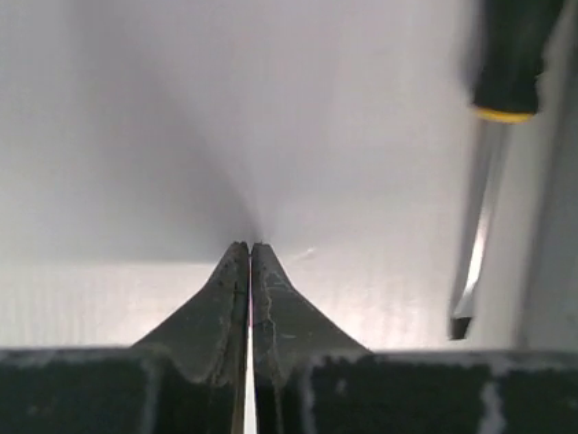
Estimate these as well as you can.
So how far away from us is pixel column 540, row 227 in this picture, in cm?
16.7 centimeters from the camera.
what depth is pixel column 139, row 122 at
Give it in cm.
13.5 centimeters from the camera.
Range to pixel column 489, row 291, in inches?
Pixel column 489, row 291 sits about 6.8 inches away.
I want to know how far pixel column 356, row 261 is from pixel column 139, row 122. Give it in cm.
That's roughly 7.4 centimeters.
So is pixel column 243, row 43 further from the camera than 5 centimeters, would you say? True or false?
True
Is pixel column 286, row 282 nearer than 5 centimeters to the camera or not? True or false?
False
